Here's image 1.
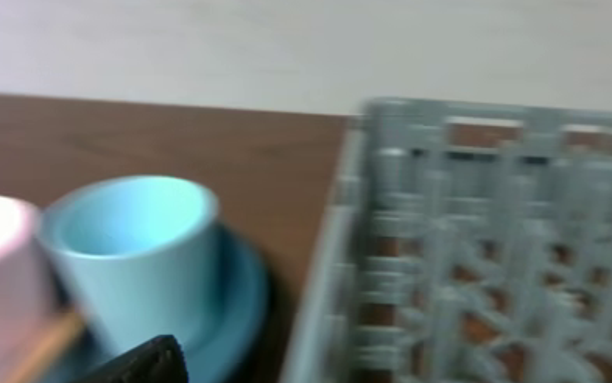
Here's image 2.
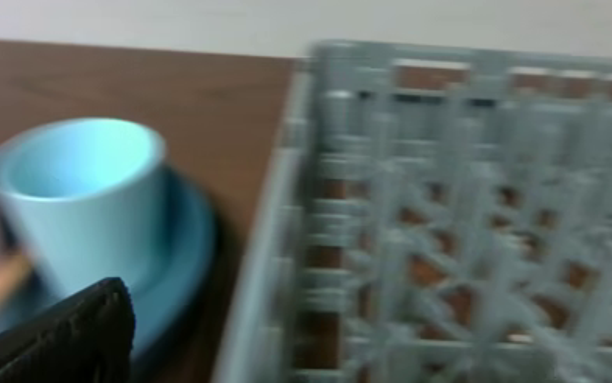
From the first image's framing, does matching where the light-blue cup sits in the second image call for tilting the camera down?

Yes.

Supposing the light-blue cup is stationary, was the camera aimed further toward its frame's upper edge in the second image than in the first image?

No.

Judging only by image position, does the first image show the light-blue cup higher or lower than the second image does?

Lower.

